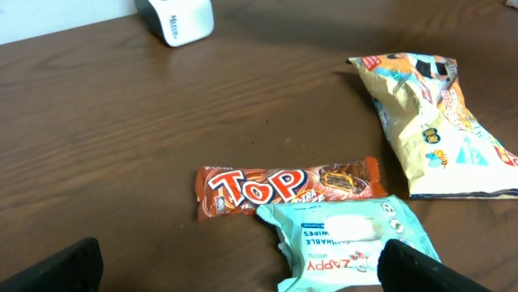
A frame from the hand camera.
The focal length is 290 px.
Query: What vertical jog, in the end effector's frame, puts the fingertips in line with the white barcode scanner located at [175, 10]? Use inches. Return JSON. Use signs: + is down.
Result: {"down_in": -2.8}
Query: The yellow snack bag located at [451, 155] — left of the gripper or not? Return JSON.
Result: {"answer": false}
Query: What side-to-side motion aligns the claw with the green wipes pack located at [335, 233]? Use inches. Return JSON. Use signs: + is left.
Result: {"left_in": -2.8}
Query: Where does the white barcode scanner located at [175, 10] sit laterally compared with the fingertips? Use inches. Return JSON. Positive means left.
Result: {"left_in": 3.5}
